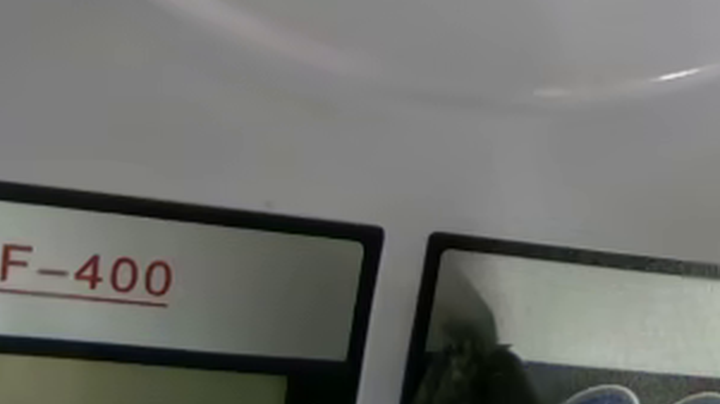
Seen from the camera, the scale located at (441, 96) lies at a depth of 9.4 cm.
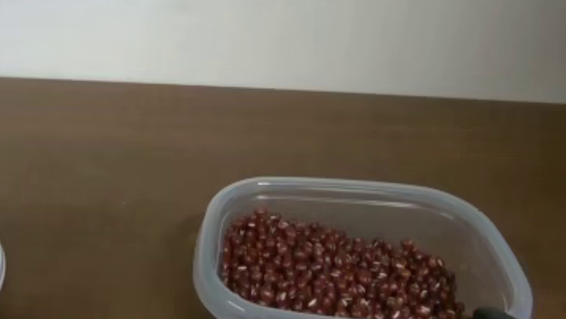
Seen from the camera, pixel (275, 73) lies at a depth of 61.5 cm.
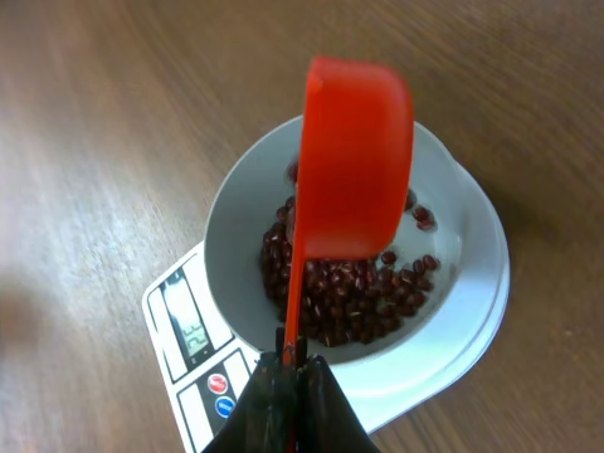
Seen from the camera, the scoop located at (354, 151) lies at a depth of 10.6 cm.
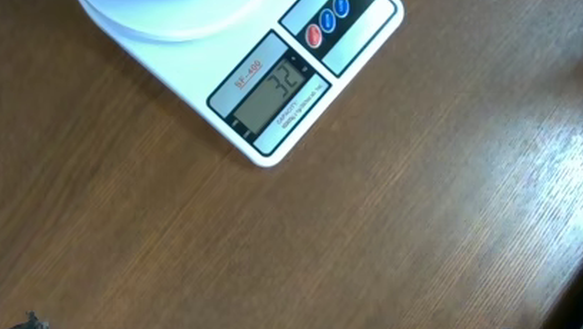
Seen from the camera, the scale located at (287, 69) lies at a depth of 31.5 cm.
